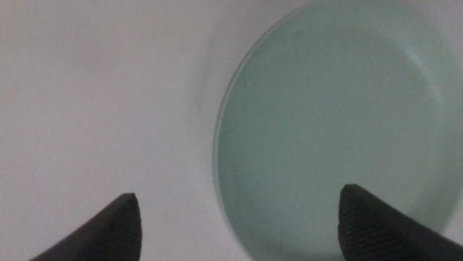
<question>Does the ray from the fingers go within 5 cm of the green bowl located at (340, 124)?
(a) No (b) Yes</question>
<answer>(a) No</answer>
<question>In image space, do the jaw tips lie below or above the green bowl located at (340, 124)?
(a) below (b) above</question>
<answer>(a) below</answer>
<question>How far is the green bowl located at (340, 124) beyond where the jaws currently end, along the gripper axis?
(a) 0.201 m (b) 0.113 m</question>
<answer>(b) 0.113 m</answer>
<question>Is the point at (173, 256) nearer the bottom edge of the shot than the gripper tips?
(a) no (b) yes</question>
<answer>(b) yes</answer>
